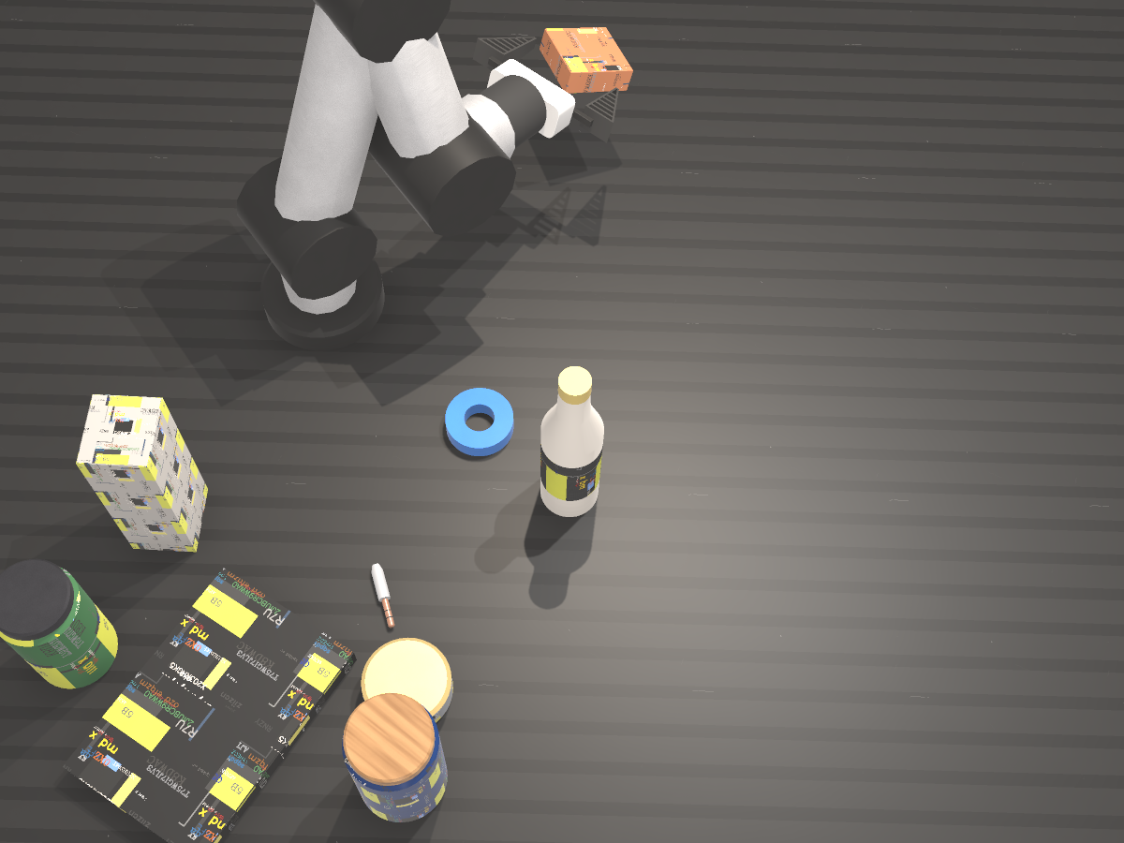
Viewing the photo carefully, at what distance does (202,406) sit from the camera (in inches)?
57.47

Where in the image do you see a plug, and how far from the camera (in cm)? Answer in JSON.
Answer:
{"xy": [382, 592], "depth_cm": 135.4}

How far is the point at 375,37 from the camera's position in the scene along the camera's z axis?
3.822 feet

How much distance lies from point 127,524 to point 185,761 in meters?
0.23

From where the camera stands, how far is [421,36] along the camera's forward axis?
1199 mm

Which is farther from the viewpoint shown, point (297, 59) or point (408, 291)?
point (297, 59)

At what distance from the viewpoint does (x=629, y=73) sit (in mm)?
1478

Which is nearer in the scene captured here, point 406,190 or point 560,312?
point 406,190

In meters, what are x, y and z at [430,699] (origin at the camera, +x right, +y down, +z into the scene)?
(-0.123, 0.259, 1.281)

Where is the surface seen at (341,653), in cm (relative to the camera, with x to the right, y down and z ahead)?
(-21.1, 22.1, 131.1)

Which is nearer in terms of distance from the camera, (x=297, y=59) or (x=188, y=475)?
(x=188, y=475)

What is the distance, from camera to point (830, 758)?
1297mm

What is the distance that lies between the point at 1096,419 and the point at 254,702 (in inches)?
36.21

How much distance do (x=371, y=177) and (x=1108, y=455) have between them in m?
0.88

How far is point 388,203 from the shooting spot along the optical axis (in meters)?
1.59

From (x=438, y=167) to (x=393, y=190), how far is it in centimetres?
34.2

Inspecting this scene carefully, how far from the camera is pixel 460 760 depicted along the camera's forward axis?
1.29m

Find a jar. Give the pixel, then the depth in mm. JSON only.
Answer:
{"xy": [395, 757], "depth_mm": 1140}

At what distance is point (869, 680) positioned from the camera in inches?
52.47
